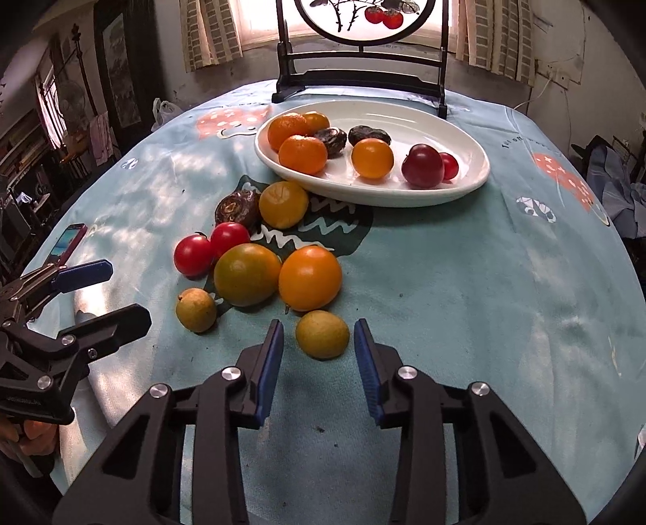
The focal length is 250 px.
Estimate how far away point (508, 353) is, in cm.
11.2
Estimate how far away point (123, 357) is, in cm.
12.9
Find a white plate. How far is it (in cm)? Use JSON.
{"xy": [409, 126], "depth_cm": 29.4}
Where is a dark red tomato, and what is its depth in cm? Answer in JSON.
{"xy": [227, 236], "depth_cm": 16.3}
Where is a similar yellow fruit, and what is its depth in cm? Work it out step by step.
Position in the image: (321, 332)
Edge pixels: (298, 323), (346, 347)
Span in the image = √((346 - 298)² + (347 - 323)²) = 54 px
Physical span ≈ 2.8 cm
Distance = focal length · physical span / span in the image = 250 · 2.8 / 54 = 13.0 cm
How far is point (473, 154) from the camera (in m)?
0.23
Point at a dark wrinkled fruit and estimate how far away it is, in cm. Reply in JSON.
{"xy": [333, 137], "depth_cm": 23.4}
